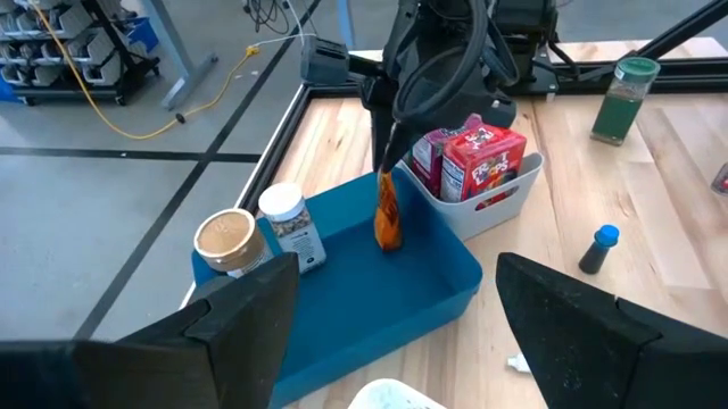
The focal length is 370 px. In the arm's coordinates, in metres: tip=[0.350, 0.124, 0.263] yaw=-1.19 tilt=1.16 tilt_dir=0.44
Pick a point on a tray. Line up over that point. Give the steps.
Tray: at (378, 297)
Going straight down, the gripper lands: below the picture
Gap right in the picture ≈ -0.037 m
Gap up in the picture ≈ 0.159 m
Picture right, in the arm's axes = (cos(yaw), sin(yaw)) = (cos(-1.19), sin(-1.19)) = (0.372, -0.928)
Picture up, in the arm's axes = (-sin(yaw), cos(yaw)) = (0.928, 0.372)
Move = gap right × picture right + gap up × picture up = -0.037 × (0.372, -0.928) + 0.159 × (0.928, 0.372) = (0.134, 0.093) m
New position = tip + move = (0.350, 0.124) + (0.134, 0.093) = (0.484, 0.217) m
Distance to move = √(0.134² + 0.093²) = 0.163 m
Already lined up (within 0.02 m)? 0.163 ≥ 0.02, so no
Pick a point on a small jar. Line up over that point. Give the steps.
Small jar: at (281, 202)
Going straight down, the gripper lands: below the picture
Gap right in the picture ≈ -0.119 m
Gap up in the picture ≈ 0.204 m
Picture right, in the arm's axes = (cos(yaw), sin(yaw)) = (cos(-1.19), sin(-1.19)) = (0.372, -0.928)
Picture up, in the arm's axes = (-sin(yaw), cos(yaw)) = (0.928, 0.372)
Move = gap right × picture right + gap up × picture up = -0.119 × (0.372, -0.928) + 0.204 × (0.928, 0.372) = (0.145, 0.186) m
New position = tip + move = (0.350, 0.124) + (0.145, 0.186) = (0.495, 0.310) m
Distance to move = √(0.145² + 0.186²) = 0.236 m
Already lined up (within 0.02 m)? 0.236 ≥ 0.02, so no
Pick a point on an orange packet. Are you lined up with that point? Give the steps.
Orange packet: at (388, 228)
Going straight down, the gripper lands: below the picture
Gap right in the picture ≈ -0.018 m
Gap up in the picture ≈ 0.218 m
Picture right, in the arm's axes = (cos(yaw), sin(yaw)) = (cos(-1.19), sin(-1.19)) = (0.372, -0.928)
Picture up, in the arm's axes = (-sin(yaw), cos(yaw)) = (0.928, 0.372)
Move = gap right × picture right + gap up × picture up = -0.018 × (0.372, -0.928) + 0.218 × (0.928, 0.372) = (0.196, 0.098) m
New position = tip + move = (0.350, 0.124) + (0.196, 0.098) = (0.546, 0.222) m
Distance to move = √(0.196² + 0.098²) = 0.219 m
Lined up (within 0.02 m)? 0.219 ≥ 0.02, so no
